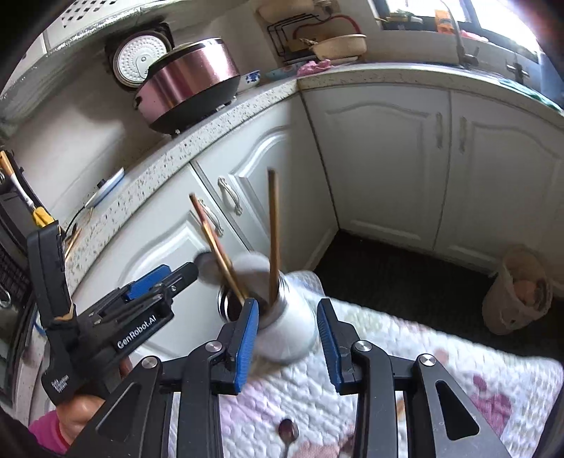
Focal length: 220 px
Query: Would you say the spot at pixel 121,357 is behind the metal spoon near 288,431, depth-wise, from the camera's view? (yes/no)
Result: No.
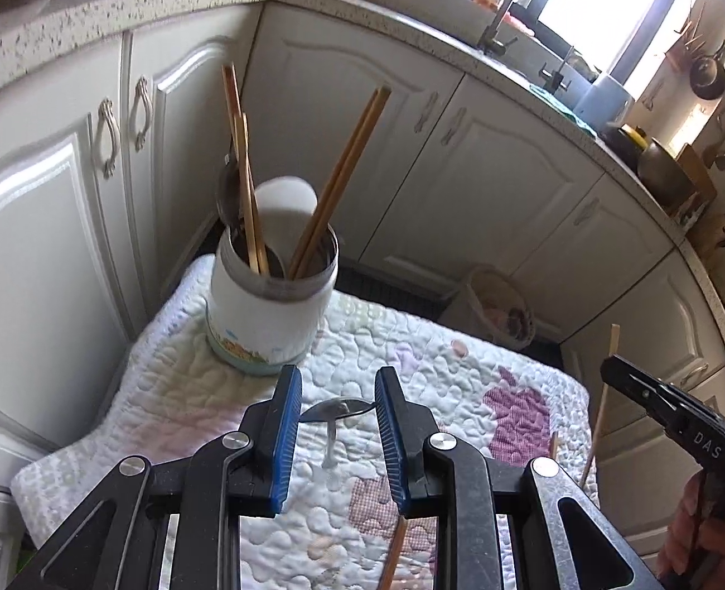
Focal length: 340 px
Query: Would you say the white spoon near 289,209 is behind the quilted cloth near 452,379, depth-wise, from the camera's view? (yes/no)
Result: No.
